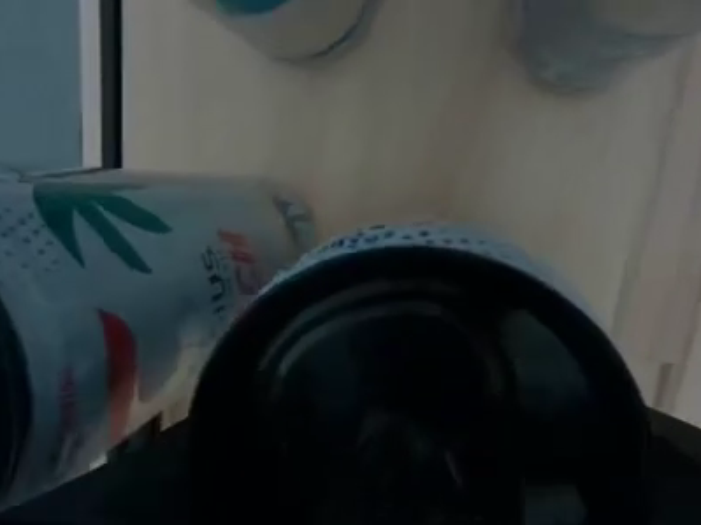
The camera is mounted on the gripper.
Need to know: does aligning with the white canned beverage at pixel (36, 299) require a leftward move of the jaws?
yep
Which ways, and how much each, should the gripper shift so its fingertips land on the can at pixel (417, 401)?
left 0.6 cm, up 2.0 cm, back 2.9 cm
